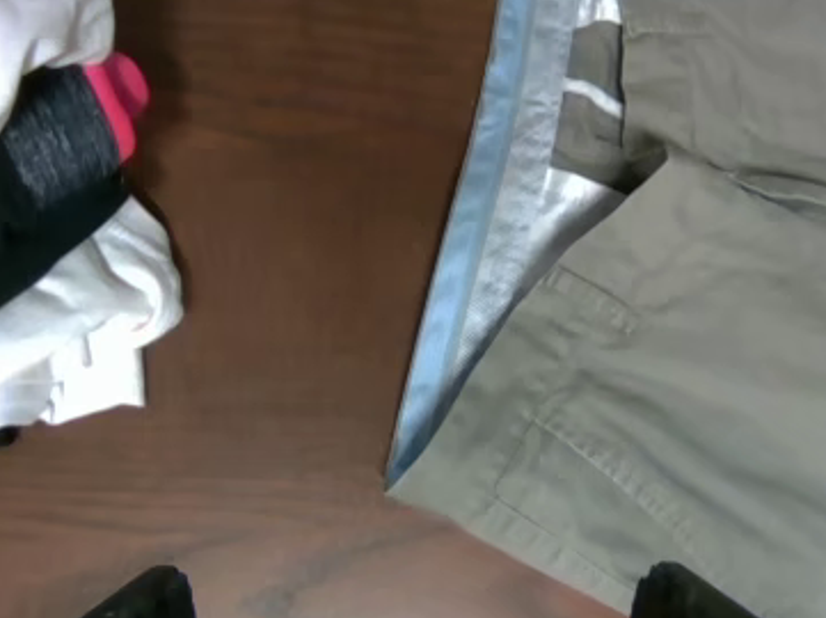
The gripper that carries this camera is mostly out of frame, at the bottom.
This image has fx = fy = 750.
Seen from the wrist camera, the cloth at <42, 365> is offset from the fingertips by 6.0 inches to the left.
Projected onto the approach axis, the distance from the fingertips to the cloth at <42, 365> comes to 7.7 inches.
